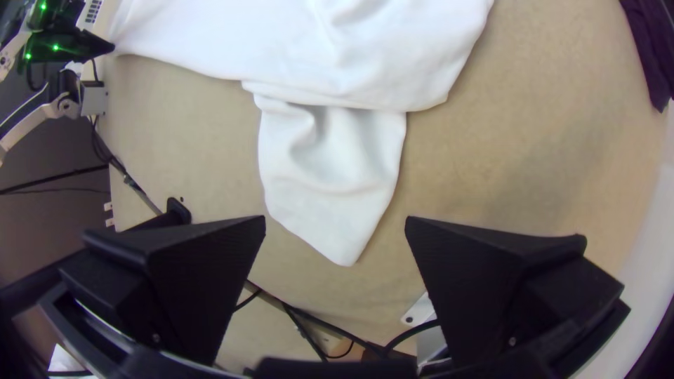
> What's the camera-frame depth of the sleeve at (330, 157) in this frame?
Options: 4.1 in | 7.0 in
7.0 in
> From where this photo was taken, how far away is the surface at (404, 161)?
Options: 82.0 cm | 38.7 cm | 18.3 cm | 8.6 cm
18.3 cm
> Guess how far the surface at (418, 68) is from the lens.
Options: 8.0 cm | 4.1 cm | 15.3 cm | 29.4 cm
15.3 cm
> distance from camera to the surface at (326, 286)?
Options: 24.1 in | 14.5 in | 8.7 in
8.7 in
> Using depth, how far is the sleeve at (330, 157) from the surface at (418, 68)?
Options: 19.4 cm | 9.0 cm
9.0 cm
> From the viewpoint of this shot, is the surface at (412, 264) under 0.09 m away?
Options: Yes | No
No
